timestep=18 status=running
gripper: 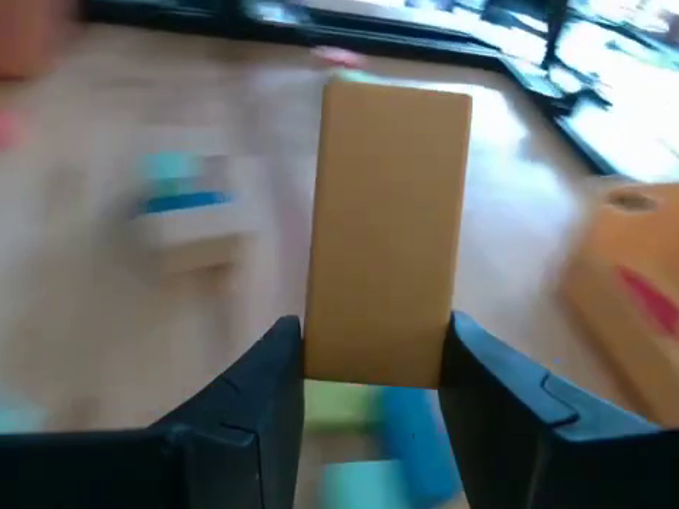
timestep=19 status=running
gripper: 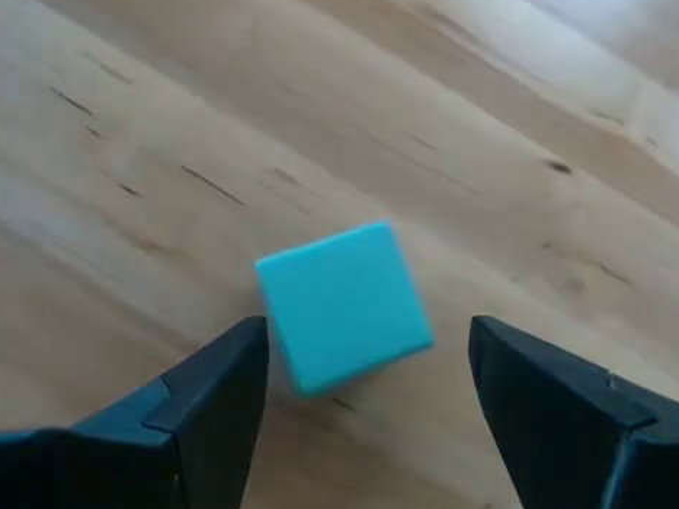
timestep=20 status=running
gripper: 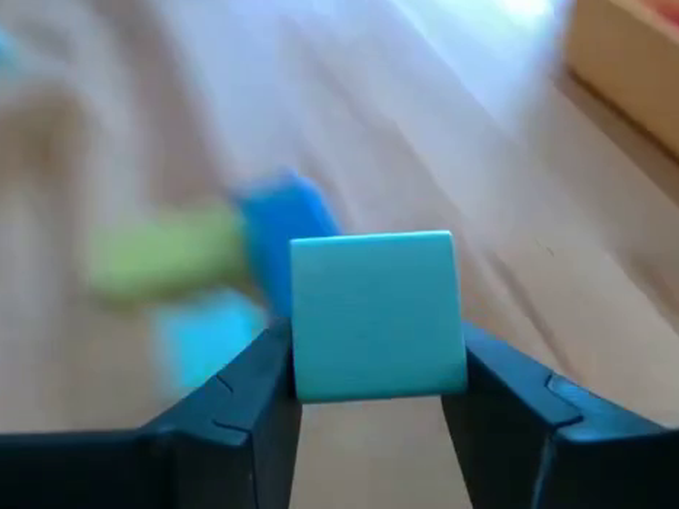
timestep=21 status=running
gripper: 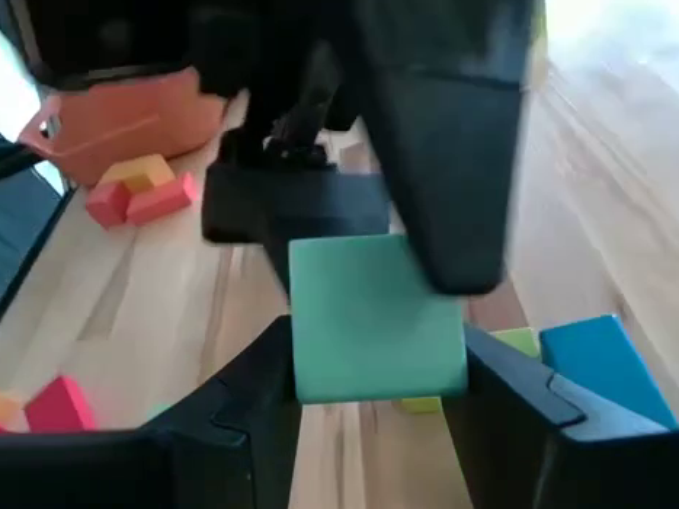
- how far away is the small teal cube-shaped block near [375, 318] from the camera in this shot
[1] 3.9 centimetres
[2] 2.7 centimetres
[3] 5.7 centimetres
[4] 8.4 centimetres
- [4] 8.4 centimetres
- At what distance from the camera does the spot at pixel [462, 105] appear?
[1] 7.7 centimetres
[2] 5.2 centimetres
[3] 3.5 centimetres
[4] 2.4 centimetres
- [1] 7.7 centimetres
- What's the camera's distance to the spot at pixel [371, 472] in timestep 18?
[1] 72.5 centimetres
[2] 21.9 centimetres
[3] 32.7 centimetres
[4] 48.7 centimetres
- [2] 21.9 centimetres
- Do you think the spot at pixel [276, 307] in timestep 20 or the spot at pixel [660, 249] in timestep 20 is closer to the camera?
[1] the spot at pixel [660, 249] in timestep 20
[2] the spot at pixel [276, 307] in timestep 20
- [2] the spot at pixel [276, 307] in timestep 20
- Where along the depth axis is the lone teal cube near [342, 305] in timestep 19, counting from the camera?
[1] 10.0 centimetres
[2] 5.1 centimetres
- [1] 10.0 centimetres
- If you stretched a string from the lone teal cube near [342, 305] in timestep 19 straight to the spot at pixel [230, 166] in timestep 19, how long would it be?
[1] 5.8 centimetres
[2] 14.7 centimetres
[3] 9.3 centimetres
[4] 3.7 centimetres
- [1] 5.8 centimetres
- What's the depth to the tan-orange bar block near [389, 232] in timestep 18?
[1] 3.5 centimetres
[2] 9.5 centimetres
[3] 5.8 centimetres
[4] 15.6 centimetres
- [2] 9.5 centimetres
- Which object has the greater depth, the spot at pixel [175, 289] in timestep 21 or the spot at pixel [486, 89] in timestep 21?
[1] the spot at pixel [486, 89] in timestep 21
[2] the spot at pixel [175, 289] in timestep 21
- [2] the spot at pixel [175, 289] in timestep 21
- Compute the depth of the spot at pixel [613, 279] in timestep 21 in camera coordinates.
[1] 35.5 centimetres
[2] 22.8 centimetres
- [2] 22.8 centimetres
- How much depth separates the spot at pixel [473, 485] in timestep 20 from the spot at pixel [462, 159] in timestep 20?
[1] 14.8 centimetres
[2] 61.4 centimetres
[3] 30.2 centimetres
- [1] 14.8 centimetres
